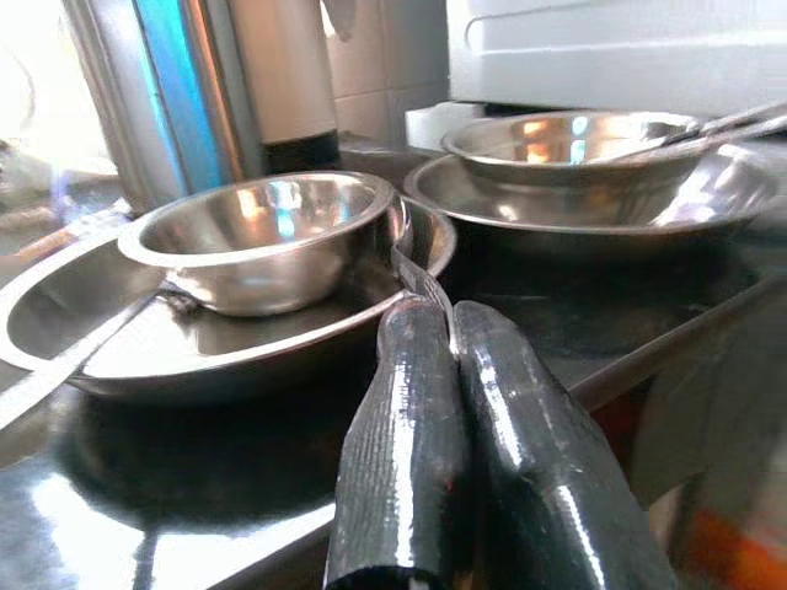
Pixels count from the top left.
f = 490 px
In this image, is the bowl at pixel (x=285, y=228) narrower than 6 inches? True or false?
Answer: true
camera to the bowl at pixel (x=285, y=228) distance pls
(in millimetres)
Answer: 260 millimetres
